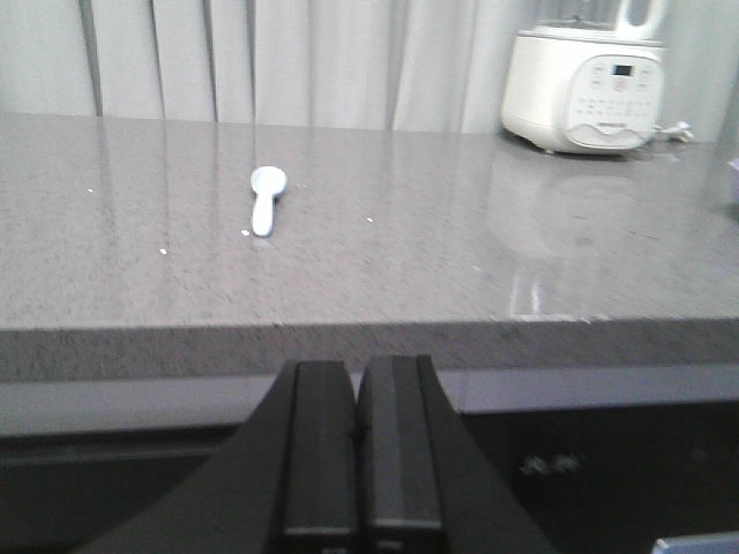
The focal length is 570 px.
<question>Checking: how far is the point at [71, 83] from my camera right now? (Unit: cm) Number only.</question>
<answer>89.4</answer>
<question>Compute the depth of the point at [338, 458] in camera coordinates. (Unit: cm) Number only.</question>
<answer>8.6</answer>
<question>What's the camera's distance to the point at [273, 463]? (Unit: cm) Number only.</question>
<answer>8.2</answer>
<question>What's the camera's distance to the point at [343, 312]? (Unit: cm) Number only.</question>
<answer>39.5</answer>
<question>Is the point at [715, 27] less than 50 cm out from the lens?</question>
<answer>No.</answer>
